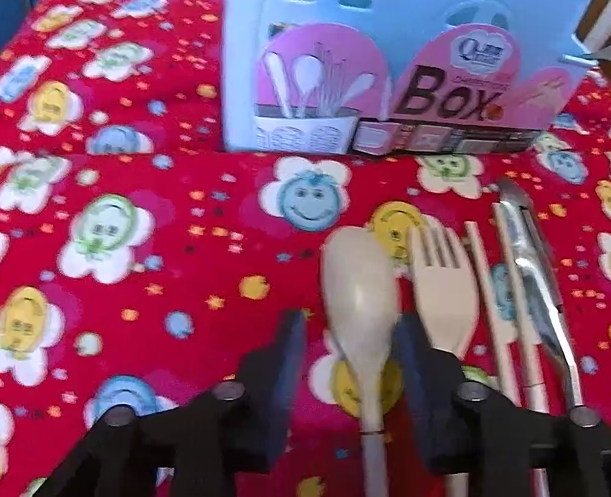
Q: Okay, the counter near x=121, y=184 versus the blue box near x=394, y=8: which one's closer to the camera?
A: The blue box sits closer.
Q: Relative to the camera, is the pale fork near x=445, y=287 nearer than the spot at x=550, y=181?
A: yes
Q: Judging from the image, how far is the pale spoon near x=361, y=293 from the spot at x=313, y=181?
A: Looks like 5.5 cm.
